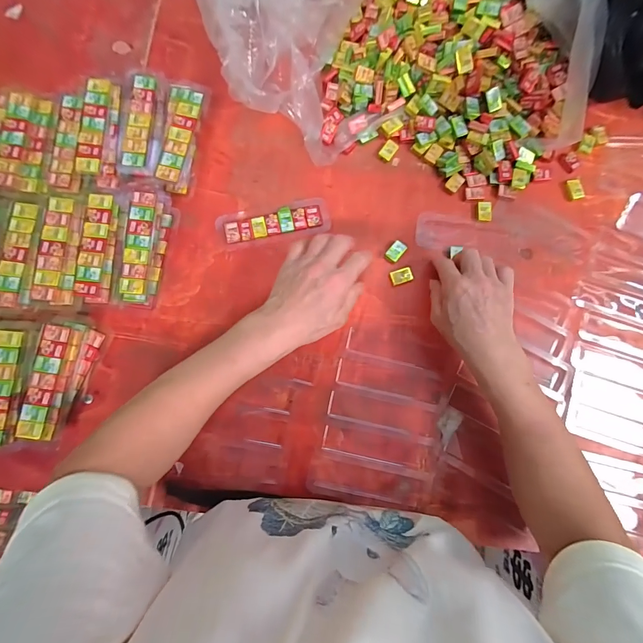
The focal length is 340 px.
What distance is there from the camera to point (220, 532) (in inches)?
11.33

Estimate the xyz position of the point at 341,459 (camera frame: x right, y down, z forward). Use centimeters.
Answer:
(2.3, 15.8, 39.3)

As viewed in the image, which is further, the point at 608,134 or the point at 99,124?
the point at 608,134

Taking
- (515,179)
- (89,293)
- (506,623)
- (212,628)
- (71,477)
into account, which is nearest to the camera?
(212,628)

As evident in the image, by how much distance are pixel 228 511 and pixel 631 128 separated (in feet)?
2.286

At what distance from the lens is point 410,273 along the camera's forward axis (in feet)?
1.394

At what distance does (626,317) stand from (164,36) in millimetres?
714

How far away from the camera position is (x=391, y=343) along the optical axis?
422 millimetres

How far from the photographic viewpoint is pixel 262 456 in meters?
0.395

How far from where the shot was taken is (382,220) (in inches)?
17.33

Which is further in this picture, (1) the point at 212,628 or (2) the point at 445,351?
(2) the point at 445,351

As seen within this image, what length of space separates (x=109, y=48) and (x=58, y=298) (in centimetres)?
35.1

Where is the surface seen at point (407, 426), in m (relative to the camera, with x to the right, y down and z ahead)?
(0.102, 0.125, 0.408)

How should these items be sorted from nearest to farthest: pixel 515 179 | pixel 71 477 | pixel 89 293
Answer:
pixel 71 477 → pixel 89 293 → pixel 515 179

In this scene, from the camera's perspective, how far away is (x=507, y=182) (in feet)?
1.456

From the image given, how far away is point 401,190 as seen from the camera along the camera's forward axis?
1.468 ft

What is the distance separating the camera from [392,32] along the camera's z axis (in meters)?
0.434

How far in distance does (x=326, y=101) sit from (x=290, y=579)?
50.9 cm

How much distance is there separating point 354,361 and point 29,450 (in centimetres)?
37.7

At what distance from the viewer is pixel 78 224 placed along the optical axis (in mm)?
393

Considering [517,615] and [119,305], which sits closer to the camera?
[517,615]

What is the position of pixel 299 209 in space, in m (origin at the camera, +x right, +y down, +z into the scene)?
(-0.028, -0.141, 0.432)

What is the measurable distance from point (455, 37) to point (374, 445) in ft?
1.686
